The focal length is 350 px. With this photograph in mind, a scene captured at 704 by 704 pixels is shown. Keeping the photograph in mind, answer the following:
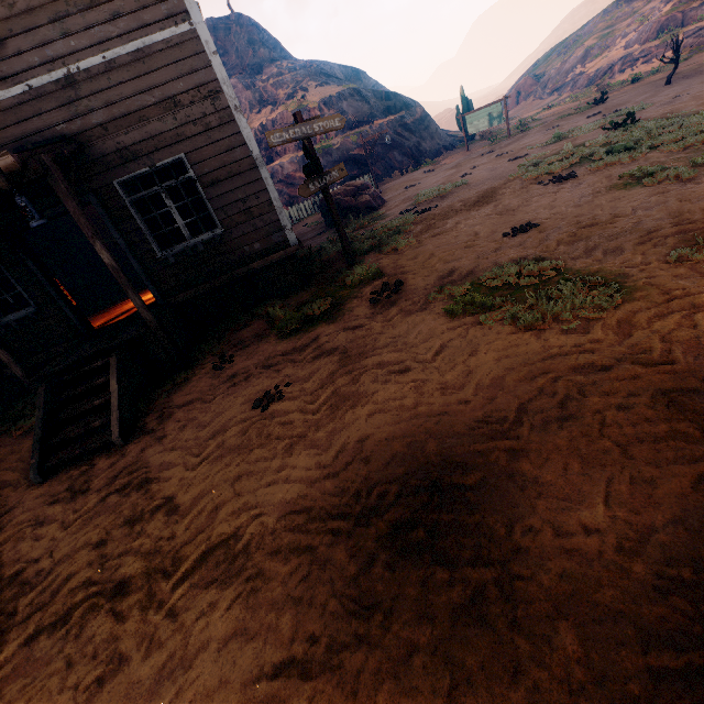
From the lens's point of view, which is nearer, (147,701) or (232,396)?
(147,701)

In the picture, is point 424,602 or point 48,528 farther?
point 48,528

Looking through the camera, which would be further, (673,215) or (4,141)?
(4,141)

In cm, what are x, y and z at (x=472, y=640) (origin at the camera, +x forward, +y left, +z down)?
(172, -59, 141)

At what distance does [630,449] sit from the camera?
2305mm

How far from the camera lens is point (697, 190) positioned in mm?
5410

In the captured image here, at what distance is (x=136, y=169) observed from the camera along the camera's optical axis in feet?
21.8

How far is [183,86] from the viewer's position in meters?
6.34

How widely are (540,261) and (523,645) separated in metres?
4.74

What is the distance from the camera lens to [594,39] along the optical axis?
128 feet

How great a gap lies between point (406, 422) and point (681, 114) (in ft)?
44.6

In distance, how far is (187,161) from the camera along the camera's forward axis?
22.2 feet

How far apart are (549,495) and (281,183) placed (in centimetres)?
2511

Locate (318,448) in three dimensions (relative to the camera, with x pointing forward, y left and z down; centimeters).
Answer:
(335, 32, 92)

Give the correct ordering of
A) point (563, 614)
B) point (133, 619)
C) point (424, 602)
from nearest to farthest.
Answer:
1. point (563, 614)
2. point (424, 602)
3. point (133, 619)

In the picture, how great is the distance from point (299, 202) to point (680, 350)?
23.1 meters

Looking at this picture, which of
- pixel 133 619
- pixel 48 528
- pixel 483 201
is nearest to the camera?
pixel 133 619

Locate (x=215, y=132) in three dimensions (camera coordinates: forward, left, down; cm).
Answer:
(672, 261, -419)

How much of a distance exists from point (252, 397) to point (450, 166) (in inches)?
760

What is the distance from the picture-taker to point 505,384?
10.6 feet

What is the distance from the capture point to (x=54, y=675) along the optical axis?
2.32 m

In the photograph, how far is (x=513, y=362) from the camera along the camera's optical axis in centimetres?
346

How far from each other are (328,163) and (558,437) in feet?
81.1
